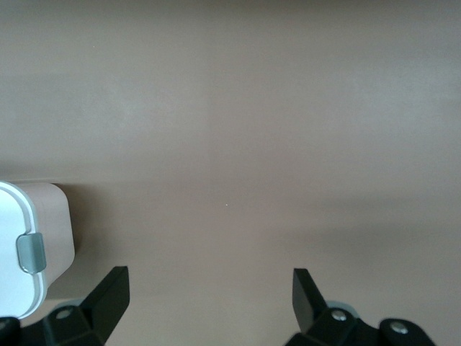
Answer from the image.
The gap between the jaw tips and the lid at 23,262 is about 43.0 cm.
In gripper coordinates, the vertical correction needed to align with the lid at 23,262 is 11.2 cm down.
